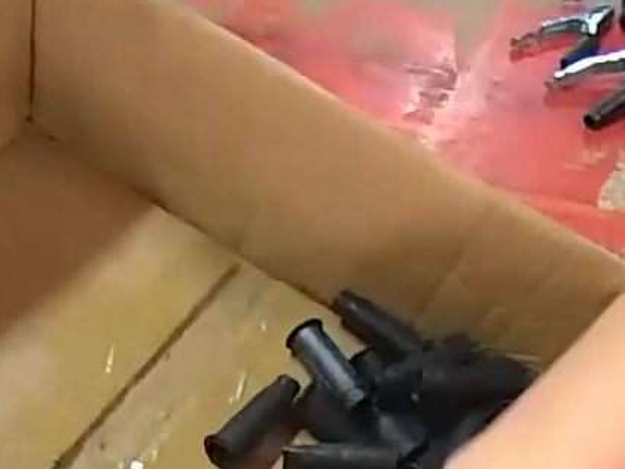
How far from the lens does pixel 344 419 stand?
478 mm

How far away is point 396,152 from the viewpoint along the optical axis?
0.435m

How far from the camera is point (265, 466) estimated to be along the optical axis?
460 millimetres

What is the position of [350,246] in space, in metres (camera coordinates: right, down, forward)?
(0.022, 0.007, 0.497)

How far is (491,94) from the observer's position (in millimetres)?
876

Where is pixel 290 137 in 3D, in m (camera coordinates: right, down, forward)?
(-0.012, -0.053, 0.464)

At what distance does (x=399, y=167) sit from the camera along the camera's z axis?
44.0 centimetres

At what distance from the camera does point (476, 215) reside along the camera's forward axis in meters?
0.434

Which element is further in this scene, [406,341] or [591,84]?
[591,84]

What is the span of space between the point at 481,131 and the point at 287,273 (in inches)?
13.87

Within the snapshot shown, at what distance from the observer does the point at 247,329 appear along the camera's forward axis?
0.509 m

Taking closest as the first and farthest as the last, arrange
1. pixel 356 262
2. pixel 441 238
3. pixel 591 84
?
pixel 441 238 < pixel 356 262 < pixel 591 84

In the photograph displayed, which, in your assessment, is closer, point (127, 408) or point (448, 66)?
point (127, 408)

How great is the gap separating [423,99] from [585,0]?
30.6 centimetres

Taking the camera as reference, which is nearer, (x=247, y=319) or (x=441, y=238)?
(x=441, y=238)

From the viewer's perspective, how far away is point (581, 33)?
3.084 feet

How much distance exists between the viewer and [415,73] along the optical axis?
3.021 ft

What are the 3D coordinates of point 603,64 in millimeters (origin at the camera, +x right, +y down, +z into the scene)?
(300, -175, 868)

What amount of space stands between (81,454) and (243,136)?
0.193 m

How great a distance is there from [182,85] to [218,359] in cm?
16.0

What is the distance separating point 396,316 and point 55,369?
0.655ft

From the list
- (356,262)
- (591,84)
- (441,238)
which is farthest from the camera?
(591,84)

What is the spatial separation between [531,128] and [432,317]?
1.256 feet
